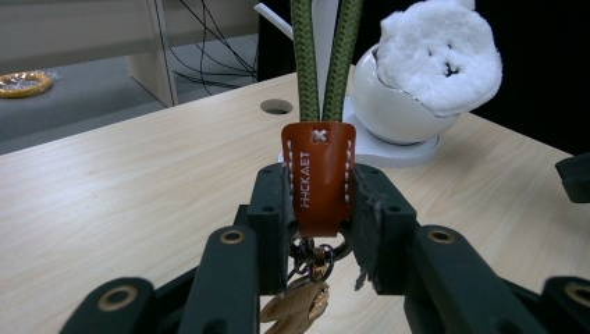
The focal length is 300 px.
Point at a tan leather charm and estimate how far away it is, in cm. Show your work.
Pixel: (317, 142)
Opposite edges: (317, 121), (324, 235)
Apparent span = sqrt((324 - 317)^2 + (235 - 121)^2) = 114 px
Real span ≈ 3.4 cm
Distance from the camera = focal length * real span / apparent span = 300 * 3.4 / 114 = 8.9 cm
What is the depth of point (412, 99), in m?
0.309
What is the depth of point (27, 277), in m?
0.216
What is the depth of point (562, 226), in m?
0.308
